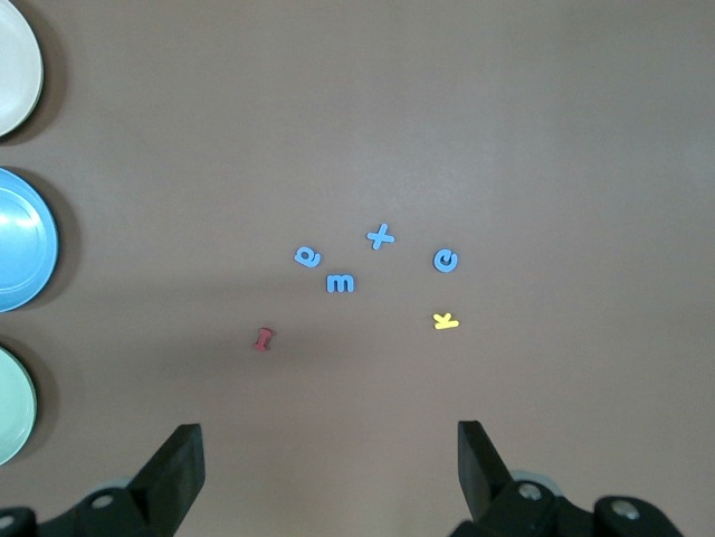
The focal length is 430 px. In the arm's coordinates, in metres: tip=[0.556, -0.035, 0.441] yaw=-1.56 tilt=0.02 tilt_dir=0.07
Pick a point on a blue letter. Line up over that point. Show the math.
Blue letter: at (339, 282)
Spot straight below the gripper: (349, 282)
Offset right in the image ≈ -0.014 m
Offset up in the image ≈ 0.000 m
Image right, in the arm's axes = (cos(yaw), sin(yaw)) = (cos(-1.56), sin(-1.56)) = (0.011, -1.000)
Image up, in the arm's axes = (-sin(yaw), cos(yaw)) = (1.000, 0.011)
Move = offset right · image right + offset up · image up = -0.014 · (0.011, -1.000) + 0.000 · (1.000, 0.011) = (0.000, 0.014) m
New position = tip + move = (0.556, -0.035) + (0.000, 0.014) = (0.556, -0.021) m
Distance to move = √(0.000² + 0.014²) = 0.014 m
Lined up before the move (within 0.02 m)? 0.014 < 0.02, so yes
